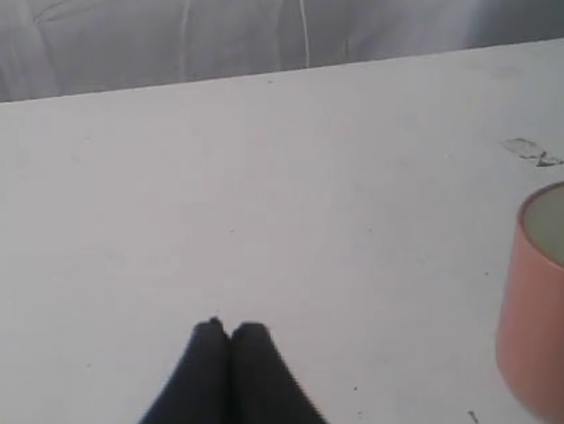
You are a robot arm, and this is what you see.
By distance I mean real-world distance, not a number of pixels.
| Distance (pixel <286, 14>, pixel <341, 360>) | 529 mm |
| nearest pick (pixel <32, 221>, pixel <144, 151>) | Pixel <32, 221> |
| pixel <10, 131> distance to camera | 665 mm |
| camera depth of pixel <341, 360> | 357 mm |
| more remote of pixel <502, 234> and pixel <286, 14> | Pixel <286, 14> |
| camera depth of pixel <59, 23> | 778 mm |
